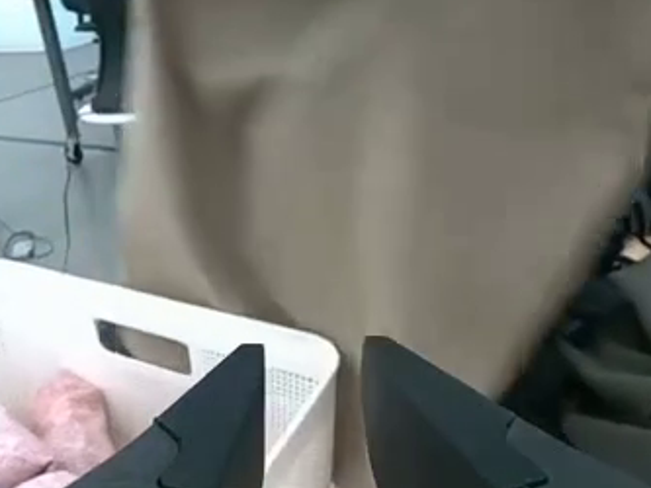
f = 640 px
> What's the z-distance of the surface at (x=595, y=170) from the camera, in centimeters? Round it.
Its depth is about 29cm.
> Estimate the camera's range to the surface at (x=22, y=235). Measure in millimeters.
Approximately 2772mm.
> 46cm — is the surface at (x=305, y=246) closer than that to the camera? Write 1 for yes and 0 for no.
1
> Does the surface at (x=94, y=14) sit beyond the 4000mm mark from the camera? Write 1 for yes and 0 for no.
0
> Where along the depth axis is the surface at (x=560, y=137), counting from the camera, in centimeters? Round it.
I'd say 28cm.
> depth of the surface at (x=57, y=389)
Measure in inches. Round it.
Roughly 17in.
